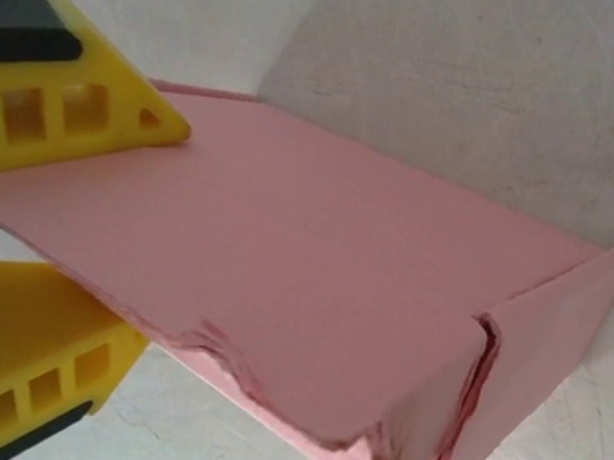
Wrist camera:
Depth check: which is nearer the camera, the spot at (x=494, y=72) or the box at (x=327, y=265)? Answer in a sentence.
Of the spot at (x=494, y=72) and the box at (x=327, y=265), the shallower in depth is the box at (x=327, y=265).
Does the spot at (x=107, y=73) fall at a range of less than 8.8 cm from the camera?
Nope.
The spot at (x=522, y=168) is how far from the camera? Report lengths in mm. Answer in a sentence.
Looking through the camera, the spot at (x=522, y=168) is about 190 mm away.
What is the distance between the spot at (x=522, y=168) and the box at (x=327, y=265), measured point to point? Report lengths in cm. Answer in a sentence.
The vector from the spot at (x=522, y=168) to the box at (x=327, y=265) has a length of 10.8 cm.
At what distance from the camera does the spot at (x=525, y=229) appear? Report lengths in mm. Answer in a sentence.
From the lens, the spot at (x=525, y=229) is about 169 mm away.
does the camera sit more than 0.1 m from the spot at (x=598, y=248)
Yep.
